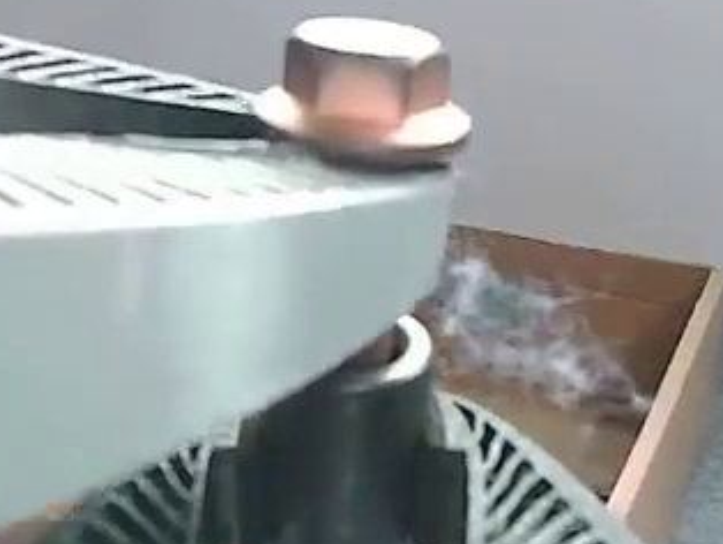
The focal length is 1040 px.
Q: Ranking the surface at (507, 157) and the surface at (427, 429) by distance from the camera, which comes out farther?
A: surface at (507, 157)
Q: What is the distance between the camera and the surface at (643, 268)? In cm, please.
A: 37.2
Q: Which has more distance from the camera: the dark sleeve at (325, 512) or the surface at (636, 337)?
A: surface at (636, 337)
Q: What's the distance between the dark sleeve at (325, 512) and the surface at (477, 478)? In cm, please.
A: 1.7
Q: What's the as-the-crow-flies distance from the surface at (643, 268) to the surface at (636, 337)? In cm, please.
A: 2.8
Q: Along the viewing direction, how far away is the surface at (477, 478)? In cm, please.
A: 10.8
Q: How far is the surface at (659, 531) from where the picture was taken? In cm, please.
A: 30.4
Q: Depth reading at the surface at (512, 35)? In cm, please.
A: 45.9
